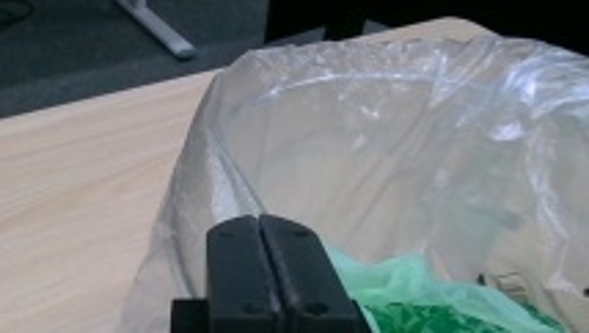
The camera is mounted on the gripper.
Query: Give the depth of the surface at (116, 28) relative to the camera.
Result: 2.069 m
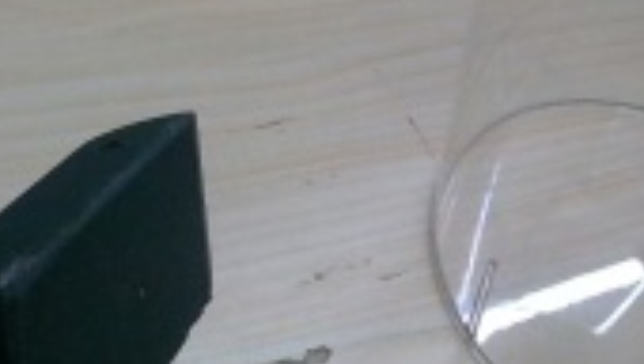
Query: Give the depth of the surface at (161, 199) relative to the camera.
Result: 0.088 m
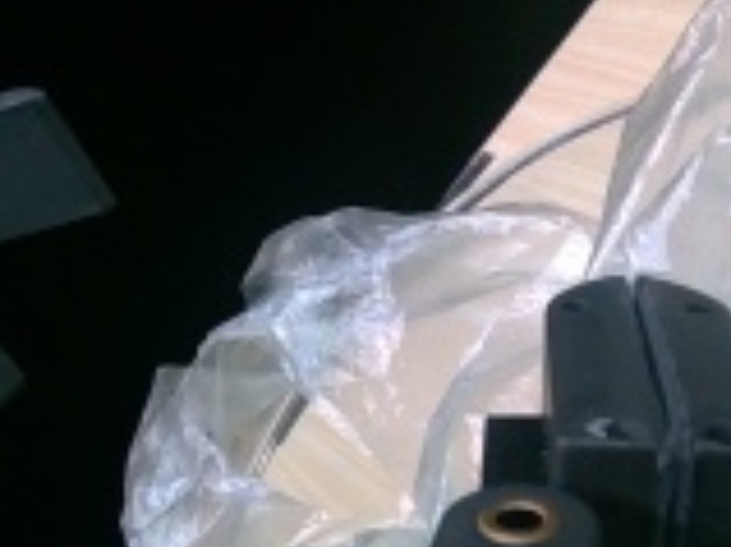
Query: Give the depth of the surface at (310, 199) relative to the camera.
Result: 1.114 m
